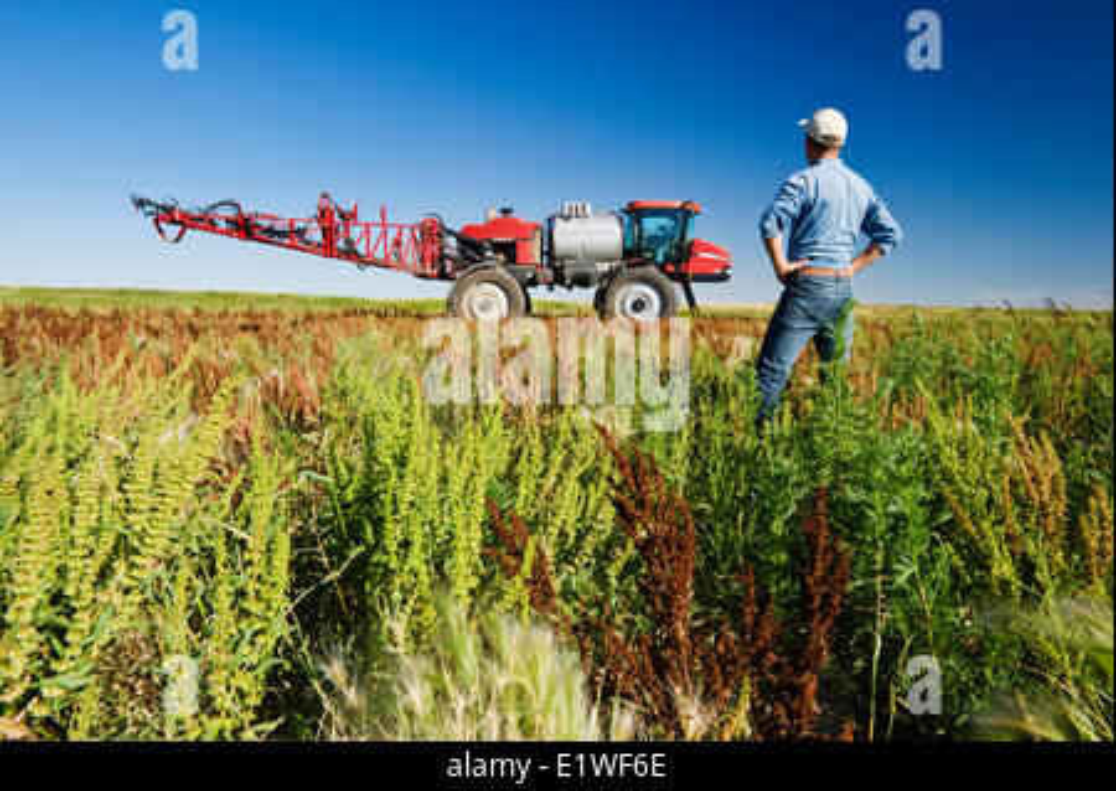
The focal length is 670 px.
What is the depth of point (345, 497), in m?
1.82
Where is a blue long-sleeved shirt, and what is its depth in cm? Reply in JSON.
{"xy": [829, 214], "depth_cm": 298.9}
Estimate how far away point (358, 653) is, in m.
1.58
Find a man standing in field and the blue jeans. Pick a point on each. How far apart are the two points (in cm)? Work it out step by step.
Man standing in field: pixel (817, 254), depth ≈ 301.7 cm
Blue jeans: pixel (799, 331), depth ≈ 305.5 cm
Difference across the image ≈ 34.8 cm
Depth difference = 305.5 - 301.7 = 3.8 cm
Distance = √(difference across the image² + depth difference²) = √(34.8² + 3.8²) = 35.0 cm
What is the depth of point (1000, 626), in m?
1.54
